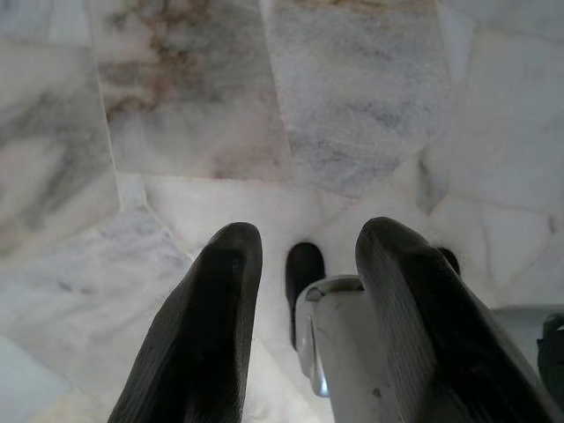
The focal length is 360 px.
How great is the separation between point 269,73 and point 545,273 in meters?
0.641

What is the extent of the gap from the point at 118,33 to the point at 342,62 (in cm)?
41.7

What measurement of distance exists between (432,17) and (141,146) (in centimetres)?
59.2

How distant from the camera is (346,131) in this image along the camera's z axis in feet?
2.174

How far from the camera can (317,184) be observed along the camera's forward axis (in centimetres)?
66.2

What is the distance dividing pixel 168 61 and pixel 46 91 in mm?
234

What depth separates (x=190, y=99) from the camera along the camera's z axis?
0.658 metres

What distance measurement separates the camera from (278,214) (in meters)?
0.662

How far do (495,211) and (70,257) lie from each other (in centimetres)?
80.0

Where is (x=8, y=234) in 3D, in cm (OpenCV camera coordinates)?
(-51.8, 4.5, 66.1)

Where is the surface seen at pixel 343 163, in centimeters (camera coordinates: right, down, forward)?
(10.5, -8.7, 66.3)

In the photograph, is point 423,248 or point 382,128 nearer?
point 423,248

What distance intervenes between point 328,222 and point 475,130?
325 millimetres

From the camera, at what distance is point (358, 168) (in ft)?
2.177

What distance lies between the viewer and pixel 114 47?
65.6cm

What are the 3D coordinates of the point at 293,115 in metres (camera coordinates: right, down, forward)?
(0.014, -0.177, 0.660)

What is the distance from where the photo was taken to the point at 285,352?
0.669m

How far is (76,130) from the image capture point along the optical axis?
0.656 meters

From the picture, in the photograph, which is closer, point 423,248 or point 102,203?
point 423,248

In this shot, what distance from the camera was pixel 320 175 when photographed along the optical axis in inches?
26.07

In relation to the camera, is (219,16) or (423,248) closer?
(423,248)
